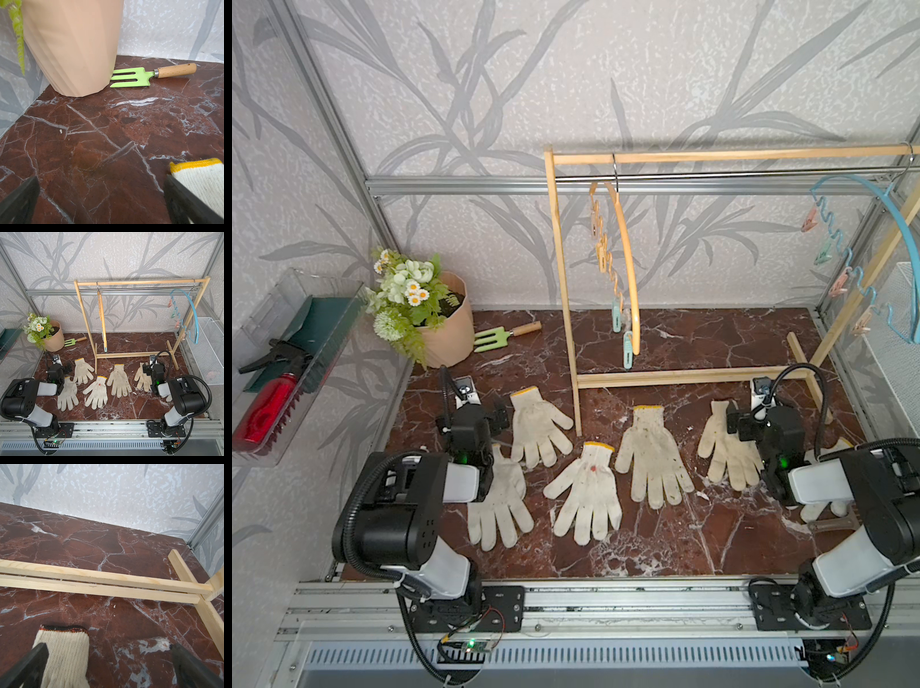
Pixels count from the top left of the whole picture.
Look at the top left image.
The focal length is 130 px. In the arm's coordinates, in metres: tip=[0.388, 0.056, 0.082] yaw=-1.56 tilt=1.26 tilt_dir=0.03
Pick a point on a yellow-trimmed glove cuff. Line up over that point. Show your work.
Yellow-trimmed glove cuff: at (193, 164)
Going straight down, the gripper lands at: (104, 204)
Offset right in the image ≈ 0.112 m
Offset up in the image ≈ 0.034 m
Image right, in the arm's axes = (cos(yaw), sin(yaw)) = (cos(-1.56), sin(-1.56)) = (0.011, -1.000)
Image up, in the arm's axes = (-sin(yaw), cos(yaw)) = (1.000, 0.011)
Move = offset right · image right + offset up · image up = 0.112 · (0.011, -1.000) + 0.034 · (1.000, 0.011) = (0.035, -0.112) m
Goal = tip + move = (0.388, 0.056) + (0.035, -0.112) = (0.423, -0.056) m
Length of the move = √(0.035² + (-0.112)²) = 0.117 m
Lined up before moving (within 0.02 m)? 0.117 ≥ 0.02, so no
